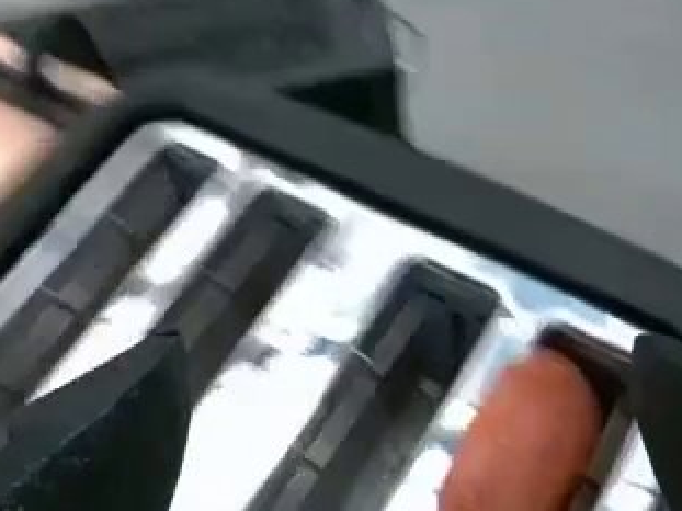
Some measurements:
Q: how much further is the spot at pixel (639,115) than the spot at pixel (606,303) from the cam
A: ~121.3 cm
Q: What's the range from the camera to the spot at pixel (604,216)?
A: ~130.9 cm
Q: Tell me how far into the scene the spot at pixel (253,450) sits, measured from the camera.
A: ~18.0 cm
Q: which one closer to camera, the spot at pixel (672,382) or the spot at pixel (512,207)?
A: the spot at pixel (672,382)
